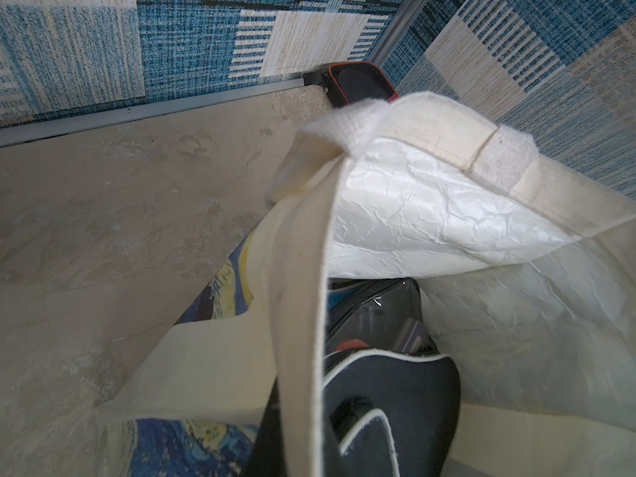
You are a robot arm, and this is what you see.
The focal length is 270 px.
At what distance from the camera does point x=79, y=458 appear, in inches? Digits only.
8.0
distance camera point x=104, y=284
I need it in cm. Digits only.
25.0
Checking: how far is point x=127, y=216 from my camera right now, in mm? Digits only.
281
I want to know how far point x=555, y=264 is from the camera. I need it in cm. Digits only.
20.9
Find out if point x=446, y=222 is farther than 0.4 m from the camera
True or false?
false
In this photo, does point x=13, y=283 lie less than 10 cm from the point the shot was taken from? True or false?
false
